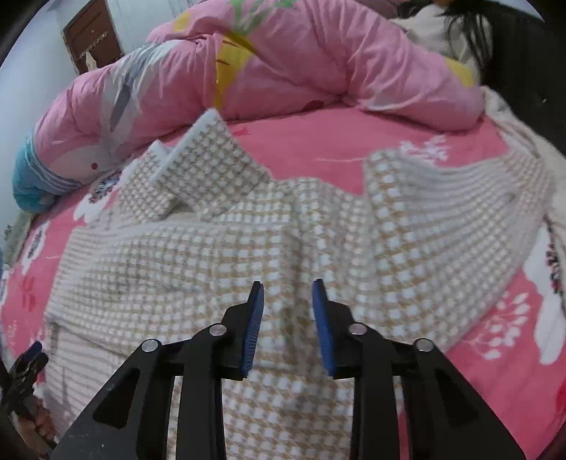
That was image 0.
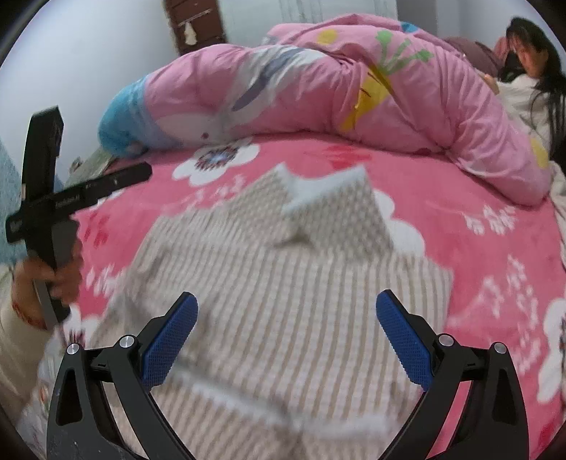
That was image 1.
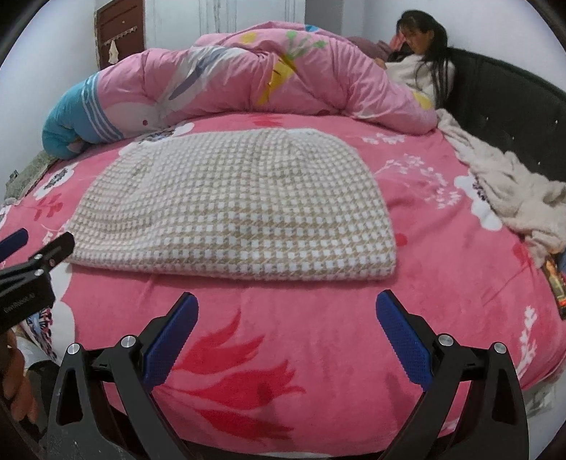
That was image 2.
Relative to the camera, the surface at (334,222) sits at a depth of 239 millimetres.
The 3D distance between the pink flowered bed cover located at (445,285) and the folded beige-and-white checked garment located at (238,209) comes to 249 millimetres.
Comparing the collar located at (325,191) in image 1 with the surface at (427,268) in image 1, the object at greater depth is the collar located at (325,191) in image 1.
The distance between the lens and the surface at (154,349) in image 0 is 63 millimetres.
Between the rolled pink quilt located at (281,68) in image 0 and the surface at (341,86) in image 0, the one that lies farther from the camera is the surface at (341,86) in image 0.
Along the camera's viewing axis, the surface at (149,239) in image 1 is 310 millimetres out.
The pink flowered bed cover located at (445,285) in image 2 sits 200 millimetres from the camera.
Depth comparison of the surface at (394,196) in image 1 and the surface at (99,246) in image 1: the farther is the surface at (99,246) in image 1.
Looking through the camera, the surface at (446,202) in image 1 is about 313 millimetres away.
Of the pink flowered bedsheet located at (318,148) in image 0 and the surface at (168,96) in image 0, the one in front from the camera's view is the pink flowered bedsheet located at (318,148) in image 0.
